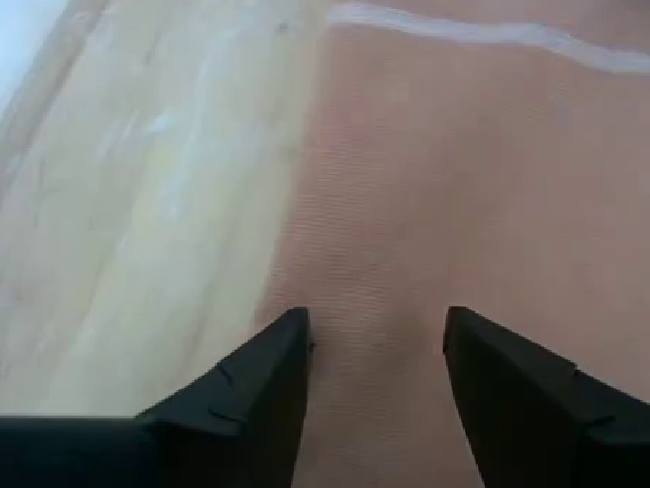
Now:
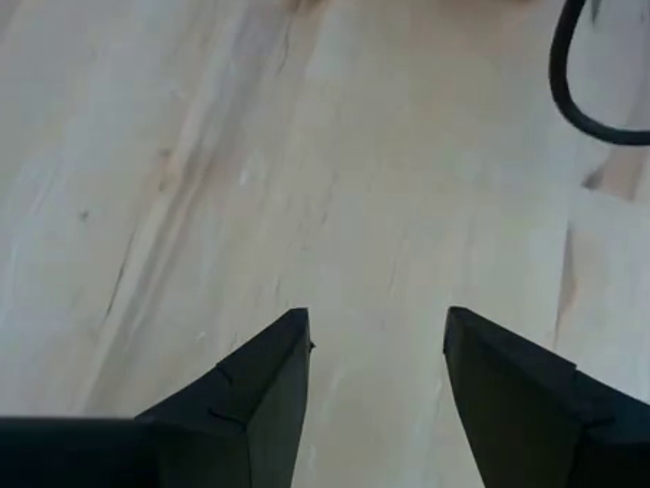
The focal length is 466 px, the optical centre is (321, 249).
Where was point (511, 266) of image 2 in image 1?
out of view
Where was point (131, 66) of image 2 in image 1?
out of view
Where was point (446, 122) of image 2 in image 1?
out of view
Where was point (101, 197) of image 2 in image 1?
[300, 9]
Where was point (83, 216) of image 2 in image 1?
[280, 29]
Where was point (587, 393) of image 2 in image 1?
on the gripper
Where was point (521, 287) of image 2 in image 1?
out of view
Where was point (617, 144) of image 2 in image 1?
out of view
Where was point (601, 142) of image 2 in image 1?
out of view
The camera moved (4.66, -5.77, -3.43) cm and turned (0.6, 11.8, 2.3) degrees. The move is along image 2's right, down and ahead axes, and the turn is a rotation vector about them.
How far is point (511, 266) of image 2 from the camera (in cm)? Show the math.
Same point in image 1: out of view, so can't triangulate
Depth ≈ 19.9 cm
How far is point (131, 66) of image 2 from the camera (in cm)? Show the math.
Same point in image 1: out of view, so can't triangulate
Depth ≈ 20.3 cm
